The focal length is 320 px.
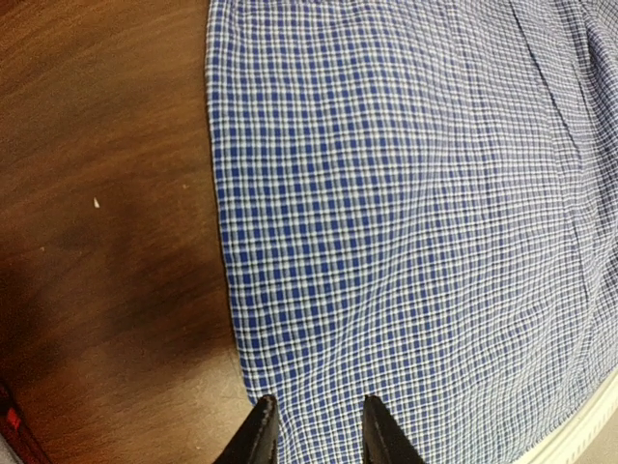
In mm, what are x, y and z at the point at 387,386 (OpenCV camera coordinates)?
(39, 80, 166)

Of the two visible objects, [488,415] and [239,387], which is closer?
[239,387]

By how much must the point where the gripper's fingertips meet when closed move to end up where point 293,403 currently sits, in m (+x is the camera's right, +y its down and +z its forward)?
(-0.013, 0.029, 0.059)

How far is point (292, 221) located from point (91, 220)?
0.099m

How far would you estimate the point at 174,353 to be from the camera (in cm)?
14.0

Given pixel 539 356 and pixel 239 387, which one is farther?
pixel 539 356

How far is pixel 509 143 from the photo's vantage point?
0.190 m

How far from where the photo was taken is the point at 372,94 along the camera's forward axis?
0.540 ft

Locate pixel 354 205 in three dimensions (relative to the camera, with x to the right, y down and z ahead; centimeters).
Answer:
(1.9, -1.8, 16.2)

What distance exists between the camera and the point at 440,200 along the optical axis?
0.579 feet

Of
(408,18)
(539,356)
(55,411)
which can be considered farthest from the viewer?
(539,356)

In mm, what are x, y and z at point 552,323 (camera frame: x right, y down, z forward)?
(182, 63, 201)

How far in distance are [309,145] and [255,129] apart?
0.028m

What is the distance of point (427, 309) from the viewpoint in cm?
17.2

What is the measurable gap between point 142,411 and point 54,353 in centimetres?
5.5

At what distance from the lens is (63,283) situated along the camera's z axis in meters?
0.124

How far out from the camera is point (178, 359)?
14.0cm

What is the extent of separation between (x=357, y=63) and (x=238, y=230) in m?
0.112

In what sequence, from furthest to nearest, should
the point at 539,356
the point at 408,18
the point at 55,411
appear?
the point at 539,356 > the point at 408,18 > the point at 55,411

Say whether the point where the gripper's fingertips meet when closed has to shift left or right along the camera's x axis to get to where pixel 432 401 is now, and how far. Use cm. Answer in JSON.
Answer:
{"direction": "right", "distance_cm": 6.8}

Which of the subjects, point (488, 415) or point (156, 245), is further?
point (488, 415)

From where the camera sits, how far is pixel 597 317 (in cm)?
21.2

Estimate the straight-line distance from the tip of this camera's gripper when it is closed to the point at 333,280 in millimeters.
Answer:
74

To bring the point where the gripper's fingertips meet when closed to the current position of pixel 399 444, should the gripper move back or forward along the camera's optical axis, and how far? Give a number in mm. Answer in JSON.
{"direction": "back", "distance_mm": 29}

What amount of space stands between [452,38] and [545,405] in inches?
11.40

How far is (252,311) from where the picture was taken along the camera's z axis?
0.481 ft

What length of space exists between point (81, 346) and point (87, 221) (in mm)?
62
